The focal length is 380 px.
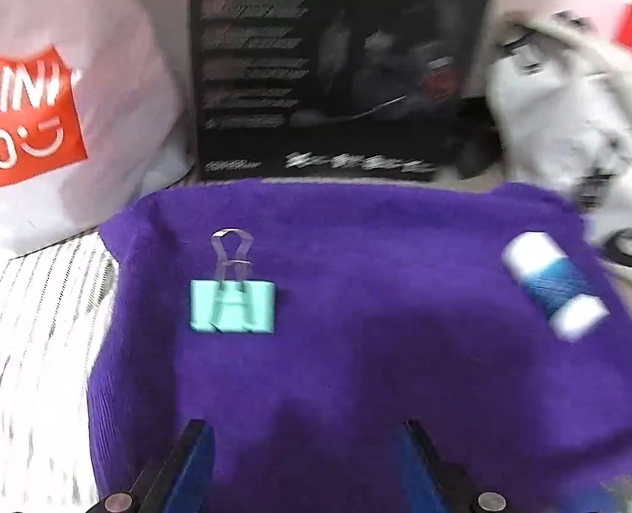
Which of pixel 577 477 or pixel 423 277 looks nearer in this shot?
pixel 577 477

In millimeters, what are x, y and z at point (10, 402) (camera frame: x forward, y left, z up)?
(155, 178, -74)

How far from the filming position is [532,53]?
266 millimetres

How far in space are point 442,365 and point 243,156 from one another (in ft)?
0.692

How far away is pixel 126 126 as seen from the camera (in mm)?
210

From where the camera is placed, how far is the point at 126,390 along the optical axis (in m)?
0.142

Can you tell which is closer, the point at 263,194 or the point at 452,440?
the point at 452,440

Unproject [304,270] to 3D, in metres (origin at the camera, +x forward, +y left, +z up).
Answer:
(0.237, 0.007, -0.008)

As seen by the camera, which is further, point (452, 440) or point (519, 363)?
point (519, 363)

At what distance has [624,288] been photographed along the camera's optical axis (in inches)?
11.24

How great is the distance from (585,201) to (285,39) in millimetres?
259

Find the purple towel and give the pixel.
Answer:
[374, 371]

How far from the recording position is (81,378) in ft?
0.571

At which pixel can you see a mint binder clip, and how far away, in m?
[232,306], 0.197 m

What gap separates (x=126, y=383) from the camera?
144mm

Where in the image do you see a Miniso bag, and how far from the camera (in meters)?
(21, 116), 0.147 meters

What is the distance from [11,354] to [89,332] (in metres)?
0.059

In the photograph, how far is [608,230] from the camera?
0.862 ft

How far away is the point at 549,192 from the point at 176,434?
324mm

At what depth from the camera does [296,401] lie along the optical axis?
6.93 inches

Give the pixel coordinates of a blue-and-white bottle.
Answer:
(554, 284)
